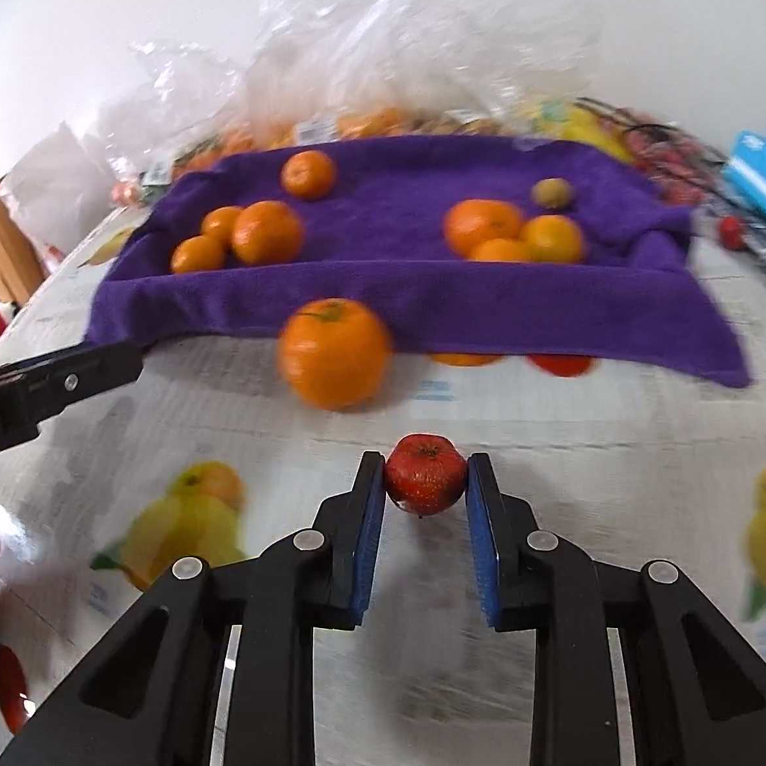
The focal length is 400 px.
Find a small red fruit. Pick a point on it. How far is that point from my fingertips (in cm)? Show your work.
Where the fingertips would meet: at (428, 472), depth ≈ 12.9 cm
Small red fruit: at (426, 473), depth ≈ 10.4 cm
Ahead = object depth − fingertip depth = 10.4 − 12.9 = -2.5 cm
Right of the fingertips ≈ -0.1 cm
Down from the fingertips ≈ -0.7 cm
Distance = √(ahead² + right² + down²) = √((-2.5)² + (-0.1)² + (-0.7)²) = 2.6 cm
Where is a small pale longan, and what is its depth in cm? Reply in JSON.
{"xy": [553, 194], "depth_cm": 25.0}
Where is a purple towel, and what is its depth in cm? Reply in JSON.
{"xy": [376, 247], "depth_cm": 23.6}
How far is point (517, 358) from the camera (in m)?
0.18
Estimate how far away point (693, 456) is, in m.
0.13
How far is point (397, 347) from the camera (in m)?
0.18
